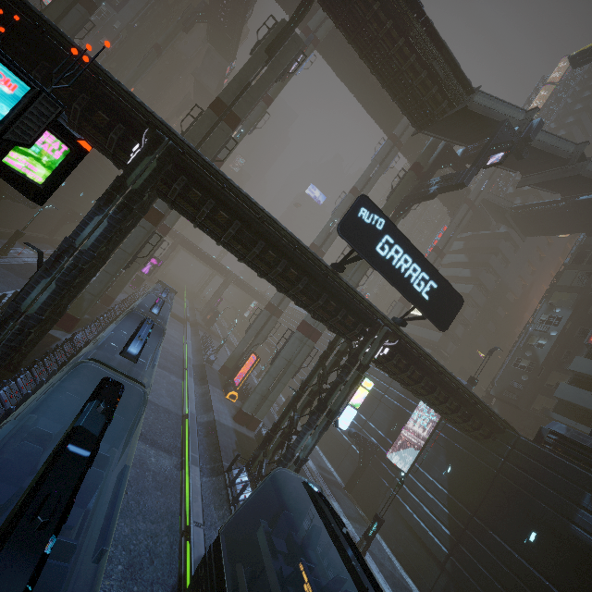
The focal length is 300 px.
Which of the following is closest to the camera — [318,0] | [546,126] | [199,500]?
[199,500]

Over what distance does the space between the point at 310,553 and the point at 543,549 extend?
1613cm

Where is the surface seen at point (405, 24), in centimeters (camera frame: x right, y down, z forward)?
(718, -1778, 1939)

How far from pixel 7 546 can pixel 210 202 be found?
11164mm

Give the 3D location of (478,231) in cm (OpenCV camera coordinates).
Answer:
(3069, -1080, 4972)

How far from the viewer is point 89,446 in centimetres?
498

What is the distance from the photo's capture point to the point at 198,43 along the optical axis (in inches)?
2667

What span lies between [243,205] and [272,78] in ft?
51.8

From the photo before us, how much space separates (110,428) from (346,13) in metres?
26.6

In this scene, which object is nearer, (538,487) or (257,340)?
(538,487)

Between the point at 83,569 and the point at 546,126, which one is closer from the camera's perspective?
the point at 83,569

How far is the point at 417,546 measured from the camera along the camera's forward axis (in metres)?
20.6

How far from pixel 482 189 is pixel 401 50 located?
106 ft

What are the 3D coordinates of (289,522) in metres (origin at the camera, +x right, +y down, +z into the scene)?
(-0.18, 6.67, 8.73)

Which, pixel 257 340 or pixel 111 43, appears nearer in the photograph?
pixel 257 340

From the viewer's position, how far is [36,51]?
9898 millimetres

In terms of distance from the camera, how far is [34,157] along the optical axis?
5172mm

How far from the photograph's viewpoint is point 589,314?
32250 mm

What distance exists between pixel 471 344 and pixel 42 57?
177 ft

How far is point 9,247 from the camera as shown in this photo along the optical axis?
2428cm

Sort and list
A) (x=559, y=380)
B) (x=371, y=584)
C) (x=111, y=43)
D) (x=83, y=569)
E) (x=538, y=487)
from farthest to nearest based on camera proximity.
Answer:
(x=111, y=43) → (x=559, y=380) → (x=538, y=487) → (x=83, y=569) → (x=371, y=584)

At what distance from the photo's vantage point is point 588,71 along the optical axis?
5528 cm

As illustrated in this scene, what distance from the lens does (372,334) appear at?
16.4 m
